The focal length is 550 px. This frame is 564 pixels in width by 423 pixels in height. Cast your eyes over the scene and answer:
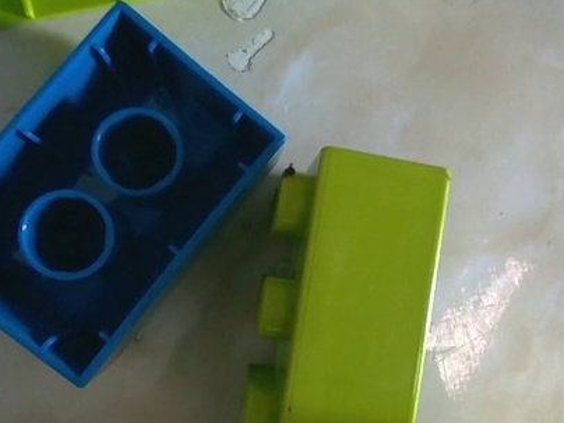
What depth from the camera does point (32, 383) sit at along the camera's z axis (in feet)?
0.33

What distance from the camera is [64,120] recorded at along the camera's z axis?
9.4cm

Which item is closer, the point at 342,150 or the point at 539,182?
the point at 342,150

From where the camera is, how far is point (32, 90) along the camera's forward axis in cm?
10.6

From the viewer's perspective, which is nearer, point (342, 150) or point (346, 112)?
point (342, 150)

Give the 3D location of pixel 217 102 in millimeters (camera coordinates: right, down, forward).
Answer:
(-10, -17, 91)

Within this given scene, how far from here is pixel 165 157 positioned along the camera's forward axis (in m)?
0.10

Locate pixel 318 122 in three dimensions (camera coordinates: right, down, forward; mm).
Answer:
(7, -17, 110)

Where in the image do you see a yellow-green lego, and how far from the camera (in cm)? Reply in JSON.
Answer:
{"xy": [352, 366], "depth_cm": 7.4}

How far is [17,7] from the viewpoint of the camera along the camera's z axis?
0.345 ft

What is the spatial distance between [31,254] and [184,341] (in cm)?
3.1

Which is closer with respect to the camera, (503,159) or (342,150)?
(342,150)

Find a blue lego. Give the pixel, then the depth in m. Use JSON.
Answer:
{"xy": [87, 247], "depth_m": 0.101}

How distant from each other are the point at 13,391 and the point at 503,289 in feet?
0.31

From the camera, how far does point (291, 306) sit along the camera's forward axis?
79mm

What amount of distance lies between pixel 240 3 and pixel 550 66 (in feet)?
0.21

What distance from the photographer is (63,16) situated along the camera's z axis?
108 mm

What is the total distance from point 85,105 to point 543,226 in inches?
3.58

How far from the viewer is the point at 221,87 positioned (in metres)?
0.09
